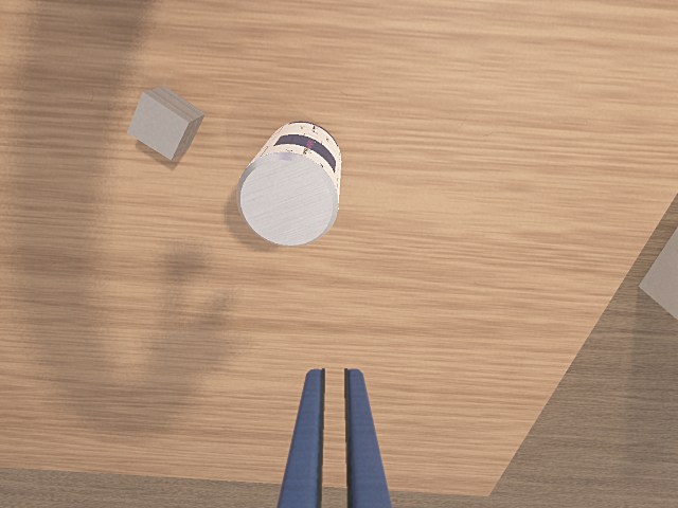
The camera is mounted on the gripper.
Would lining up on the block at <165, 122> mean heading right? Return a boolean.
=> false
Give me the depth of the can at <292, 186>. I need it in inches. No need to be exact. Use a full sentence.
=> From the lens, the can at <292, 186> is about 9 inches away.
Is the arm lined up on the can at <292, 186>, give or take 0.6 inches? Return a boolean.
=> false
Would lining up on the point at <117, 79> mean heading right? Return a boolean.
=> false
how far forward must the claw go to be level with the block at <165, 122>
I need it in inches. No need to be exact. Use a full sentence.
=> In the gripper's forward direction, the gap from the tips to the block at <165, 122> measures 9 inches.
